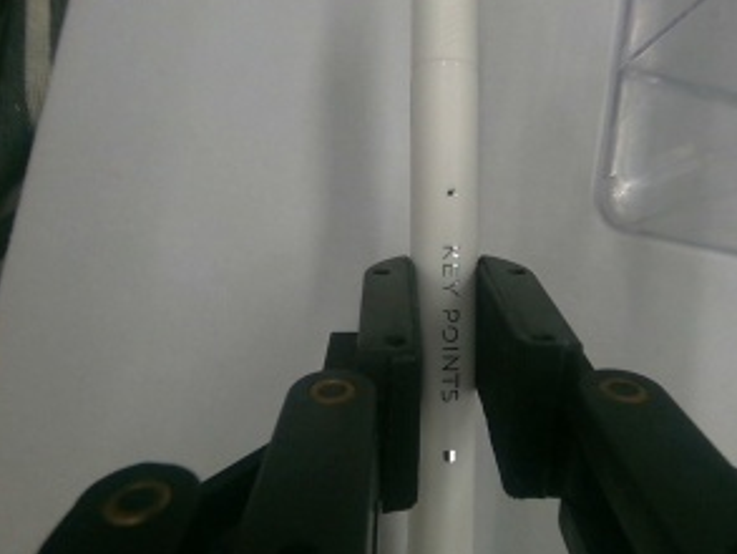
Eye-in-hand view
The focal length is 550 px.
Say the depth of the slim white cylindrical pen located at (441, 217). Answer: roughly 9.6cm
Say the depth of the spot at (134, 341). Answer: roughly 12.7cm
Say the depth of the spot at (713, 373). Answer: roughly 14.3cm
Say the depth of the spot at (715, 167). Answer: roughly 14.7cm
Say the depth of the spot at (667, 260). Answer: roughly 14.4cm
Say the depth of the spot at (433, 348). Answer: roughly 9.8cm
